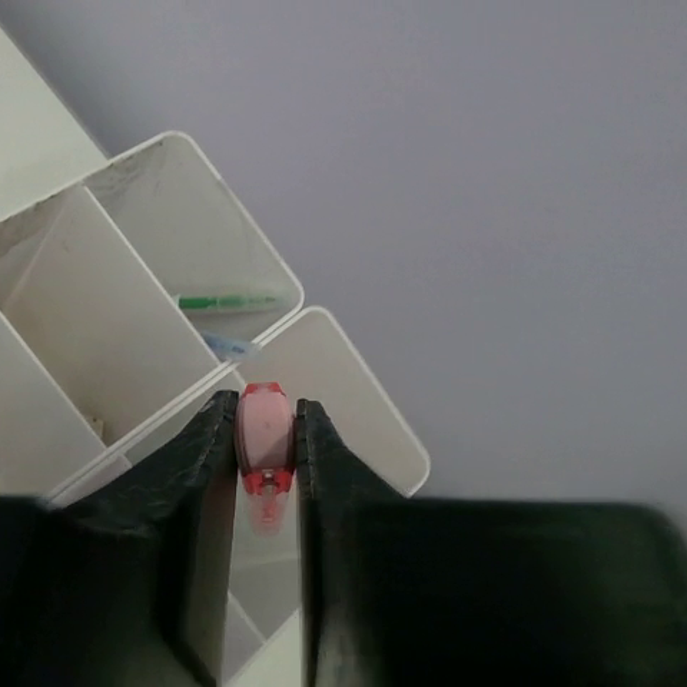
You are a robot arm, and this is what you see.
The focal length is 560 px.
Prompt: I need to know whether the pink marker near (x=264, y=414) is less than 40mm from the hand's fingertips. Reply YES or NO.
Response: YES

